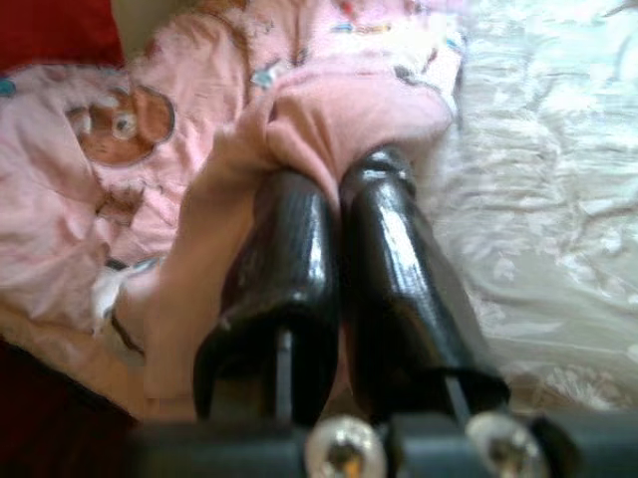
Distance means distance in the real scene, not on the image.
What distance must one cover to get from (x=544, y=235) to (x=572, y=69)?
0.41m

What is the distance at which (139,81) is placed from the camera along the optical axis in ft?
2.29

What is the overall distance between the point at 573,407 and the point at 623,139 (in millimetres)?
412

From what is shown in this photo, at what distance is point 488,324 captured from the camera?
397 millimetres

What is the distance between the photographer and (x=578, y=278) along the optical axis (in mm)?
421

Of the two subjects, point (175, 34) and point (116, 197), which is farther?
point (175, 34)

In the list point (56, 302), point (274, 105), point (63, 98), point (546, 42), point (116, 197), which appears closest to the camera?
point (274, 105)

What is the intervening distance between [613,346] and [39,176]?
0.70 m

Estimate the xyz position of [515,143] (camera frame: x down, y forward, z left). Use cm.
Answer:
(-13.4, 56.9, -29.1)

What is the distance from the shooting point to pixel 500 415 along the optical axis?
2.49 inches

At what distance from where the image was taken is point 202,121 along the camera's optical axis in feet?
2.09

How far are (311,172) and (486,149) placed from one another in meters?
0.56

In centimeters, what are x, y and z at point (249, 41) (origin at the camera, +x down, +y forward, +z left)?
(-37.5, 75.6, 12.7)

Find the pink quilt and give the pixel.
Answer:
(150, 149)

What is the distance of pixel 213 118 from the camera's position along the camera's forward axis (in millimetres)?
639

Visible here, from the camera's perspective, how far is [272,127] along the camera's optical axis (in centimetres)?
8.1

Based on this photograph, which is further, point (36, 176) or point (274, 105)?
point (36, 176)

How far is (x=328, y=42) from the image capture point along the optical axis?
751 mm
